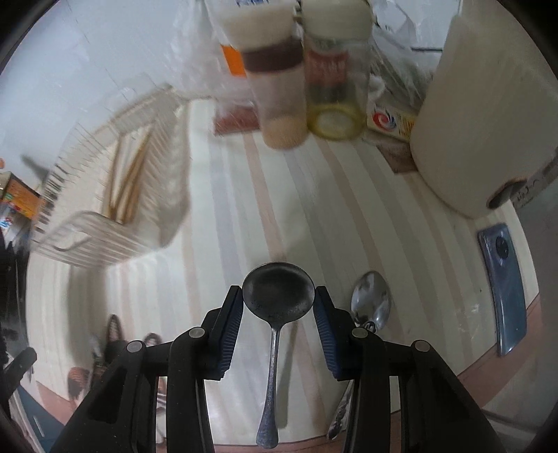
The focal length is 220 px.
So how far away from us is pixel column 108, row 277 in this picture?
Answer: 209 millimeters
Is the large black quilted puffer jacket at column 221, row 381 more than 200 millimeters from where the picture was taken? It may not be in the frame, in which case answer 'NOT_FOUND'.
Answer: NOT_FOUND
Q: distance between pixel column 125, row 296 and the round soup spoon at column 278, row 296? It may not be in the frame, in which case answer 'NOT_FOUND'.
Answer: 204 millimeters
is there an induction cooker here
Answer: no
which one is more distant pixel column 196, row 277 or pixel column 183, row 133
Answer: pixel column 183, row 133
